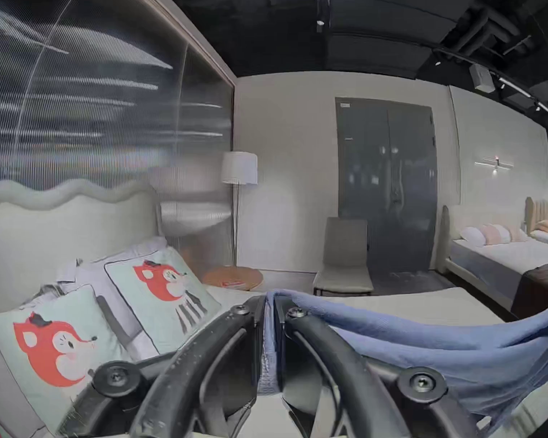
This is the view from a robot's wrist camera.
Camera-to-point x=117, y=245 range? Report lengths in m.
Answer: 0.86 m.
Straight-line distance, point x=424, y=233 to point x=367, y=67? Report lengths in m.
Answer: 2.40 m.
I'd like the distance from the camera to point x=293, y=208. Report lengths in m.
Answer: 2.55 m.
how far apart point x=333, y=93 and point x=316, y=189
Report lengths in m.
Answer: 1.34 m.
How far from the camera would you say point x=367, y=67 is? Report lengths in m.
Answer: 2.05 m.
